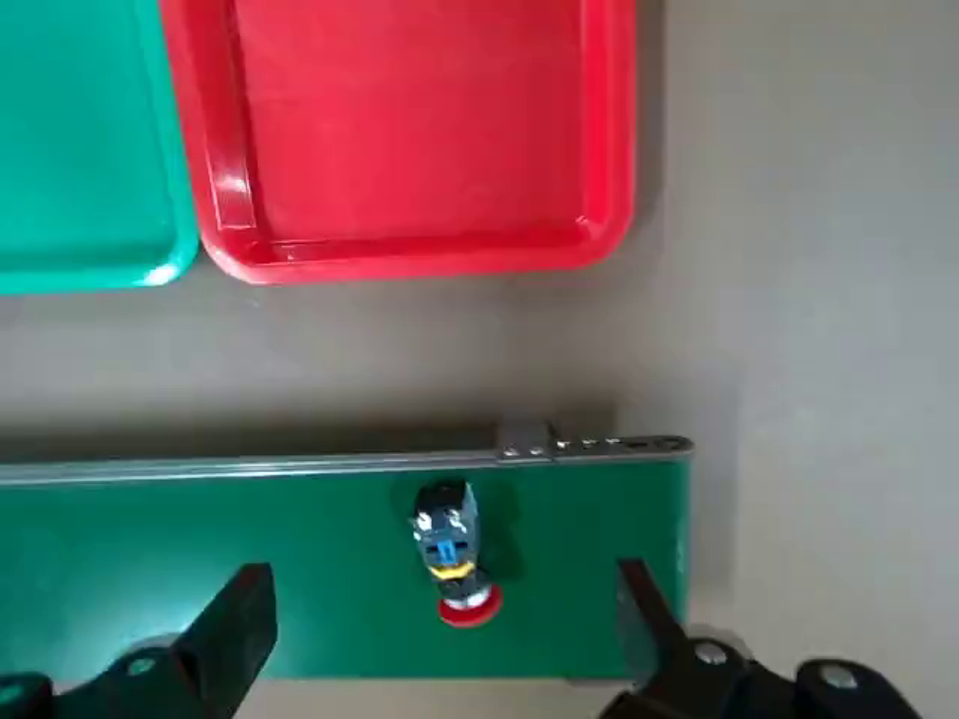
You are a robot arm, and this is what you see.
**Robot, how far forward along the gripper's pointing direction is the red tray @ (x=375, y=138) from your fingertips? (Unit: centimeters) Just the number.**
22.6

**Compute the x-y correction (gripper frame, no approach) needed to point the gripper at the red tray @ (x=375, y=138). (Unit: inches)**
left 2.3, up 6.7

